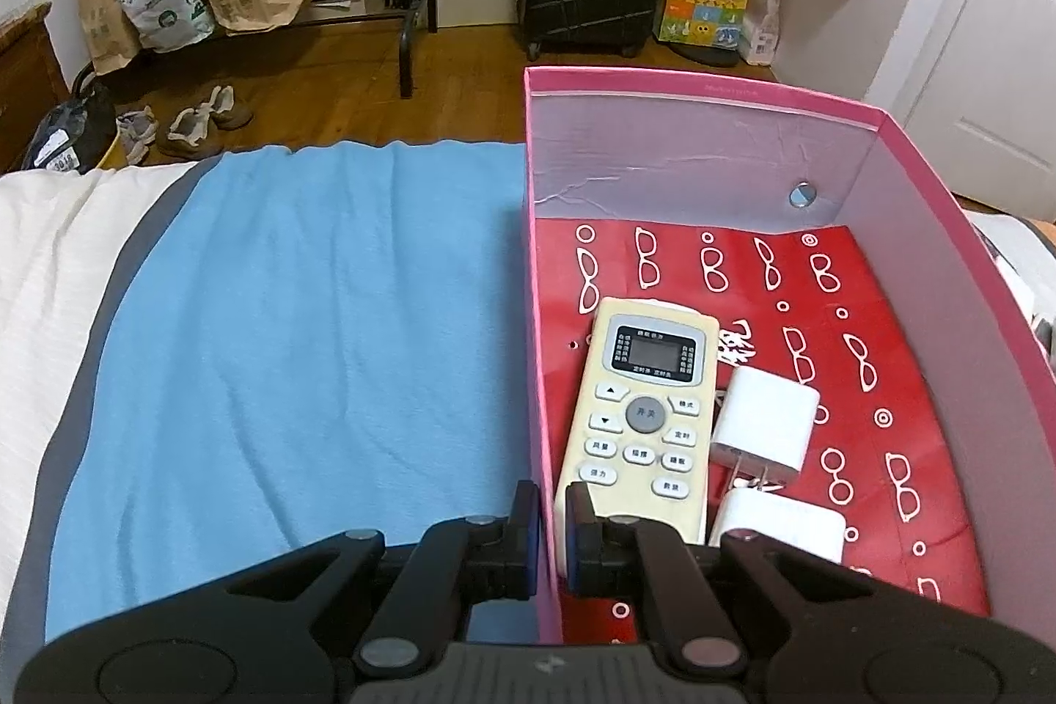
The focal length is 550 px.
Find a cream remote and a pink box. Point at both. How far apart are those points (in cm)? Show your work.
Cream remote: at (639, 438), depth ≈ 21.0 cm
Pink box: at (619, 143), depth ≈ 26.7 cm
Gap across the image ≈ 14.4 cm
Depth gap = 26.7 − 21.0 = 5.7 cm
Distance = √(gap across the image² + depth gap²) = √(14.4² + 5.7²) = 15.5 cm
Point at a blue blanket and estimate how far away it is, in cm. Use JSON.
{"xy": [313, 358], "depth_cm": 25.9}
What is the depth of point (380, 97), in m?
1.139
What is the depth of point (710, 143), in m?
0.268
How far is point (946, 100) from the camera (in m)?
0.968
